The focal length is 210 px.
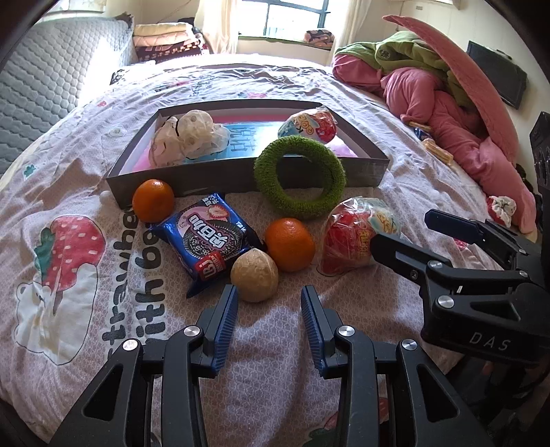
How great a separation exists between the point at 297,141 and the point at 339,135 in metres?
0.18

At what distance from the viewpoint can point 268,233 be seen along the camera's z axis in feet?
0.50

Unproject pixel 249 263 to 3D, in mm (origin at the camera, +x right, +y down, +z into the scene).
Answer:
(-14, 17, 131)

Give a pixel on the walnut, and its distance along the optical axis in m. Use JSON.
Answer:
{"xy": [254, 275], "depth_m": 0.128}

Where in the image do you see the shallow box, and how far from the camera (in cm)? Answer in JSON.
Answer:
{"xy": [193, 178], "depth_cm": 17.5}

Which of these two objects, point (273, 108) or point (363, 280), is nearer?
point (363, 280)

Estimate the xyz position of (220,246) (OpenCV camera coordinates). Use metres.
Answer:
(-0.034, 0.007, 0.138)

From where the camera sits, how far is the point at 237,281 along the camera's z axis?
0.426 feet

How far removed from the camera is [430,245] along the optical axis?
17.6 cm

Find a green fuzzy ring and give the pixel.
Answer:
(299, 176)

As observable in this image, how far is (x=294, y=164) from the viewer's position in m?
0.19

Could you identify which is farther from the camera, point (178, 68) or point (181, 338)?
point (178, 68)

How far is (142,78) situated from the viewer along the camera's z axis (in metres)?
0.56

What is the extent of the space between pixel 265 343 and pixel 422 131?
0.65m

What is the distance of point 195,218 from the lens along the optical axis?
0.15 m

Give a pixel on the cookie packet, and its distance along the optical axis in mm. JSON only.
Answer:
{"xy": [206, 237], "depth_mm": 141}

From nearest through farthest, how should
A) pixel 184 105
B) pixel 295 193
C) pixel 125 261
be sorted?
1. pixel 125 261
2. pixel 295 193
3. pixel 184 105

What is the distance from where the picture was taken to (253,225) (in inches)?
6.87

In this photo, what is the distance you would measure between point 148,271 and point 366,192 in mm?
226

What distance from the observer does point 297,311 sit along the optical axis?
0.431 feet

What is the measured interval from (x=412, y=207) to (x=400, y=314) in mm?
144
